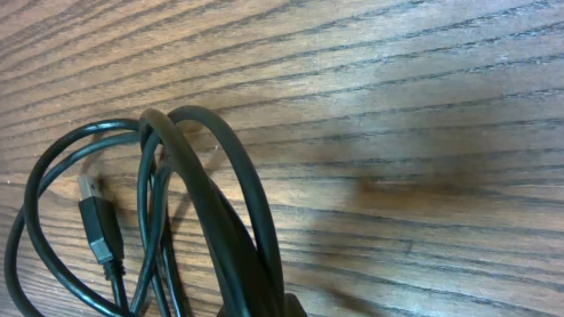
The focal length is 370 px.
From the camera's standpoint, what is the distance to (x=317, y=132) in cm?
13.0

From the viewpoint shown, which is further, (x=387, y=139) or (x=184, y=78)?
(x=184, y=78)

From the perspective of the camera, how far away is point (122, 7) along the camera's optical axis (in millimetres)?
155

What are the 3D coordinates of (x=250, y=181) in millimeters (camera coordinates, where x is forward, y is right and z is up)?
(87, -7, -6)

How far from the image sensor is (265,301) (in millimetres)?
70

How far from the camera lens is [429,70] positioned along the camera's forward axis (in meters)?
0.115

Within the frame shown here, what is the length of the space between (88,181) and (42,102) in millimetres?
49

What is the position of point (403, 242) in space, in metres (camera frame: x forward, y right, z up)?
(0.124, 0.041, -0.028)

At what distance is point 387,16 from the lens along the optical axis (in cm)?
11.8

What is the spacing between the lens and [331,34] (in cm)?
12.5

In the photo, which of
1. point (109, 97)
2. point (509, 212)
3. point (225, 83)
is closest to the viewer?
point (509, 212)

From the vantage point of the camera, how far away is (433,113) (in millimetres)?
116

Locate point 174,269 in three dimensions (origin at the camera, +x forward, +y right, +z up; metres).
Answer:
(0.160, -0.047, -0.049)

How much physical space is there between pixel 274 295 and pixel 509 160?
8.2 centimetres

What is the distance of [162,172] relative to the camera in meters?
0.141

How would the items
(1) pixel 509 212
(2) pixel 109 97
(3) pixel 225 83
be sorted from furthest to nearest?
1. (2) pixel 109 97
2. (3) pixel 225 83
3. (1) pixel 509 212

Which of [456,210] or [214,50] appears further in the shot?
[214,50]

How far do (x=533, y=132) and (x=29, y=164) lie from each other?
0.724 feet

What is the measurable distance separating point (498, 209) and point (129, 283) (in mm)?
158

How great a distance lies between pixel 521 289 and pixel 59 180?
20.0 cm

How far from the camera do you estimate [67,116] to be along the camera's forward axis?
175 millimetres

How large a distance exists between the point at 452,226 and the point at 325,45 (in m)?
0.072

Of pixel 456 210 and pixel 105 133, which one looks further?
pixel 105 133
